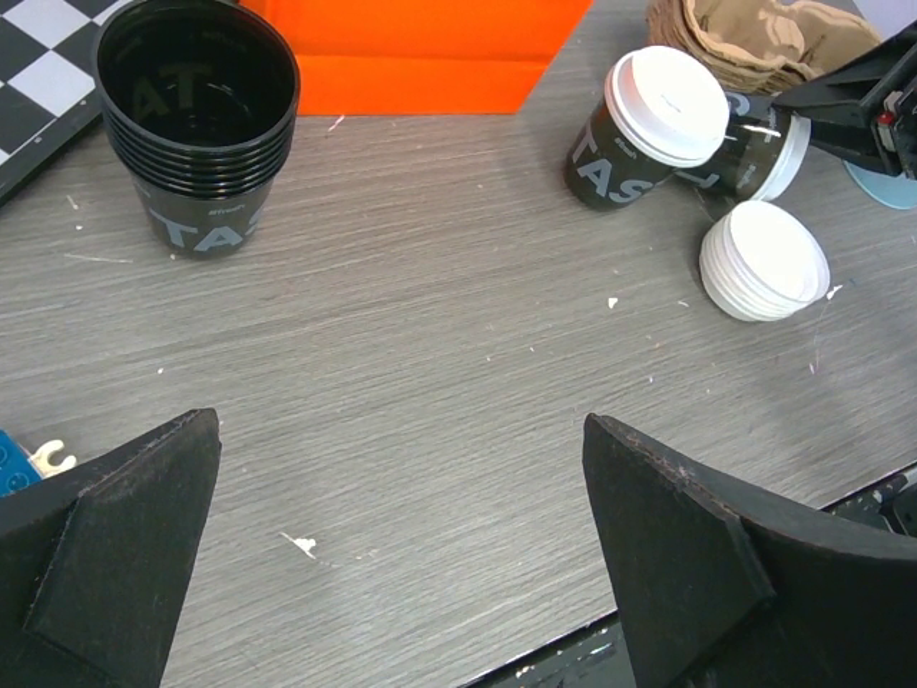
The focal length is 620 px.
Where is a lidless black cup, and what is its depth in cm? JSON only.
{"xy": [197, 72], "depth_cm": 32.2}
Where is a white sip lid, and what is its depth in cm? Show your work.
Pixel: (665, 99)
Opposite edges: (615, 65), (720, 144)
Span in pixels = √((720 - 615)² + (144 - 65)²) = 131 px
Real span ≈ 8.7 cm
Depth = focal length · real span / span in pixels = 620 · 8.7 / 131 = 41.2 cm
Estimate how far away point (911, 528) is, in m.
0.459
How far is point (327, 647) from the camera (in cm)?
32.9
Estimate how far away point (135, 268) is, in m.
0.368
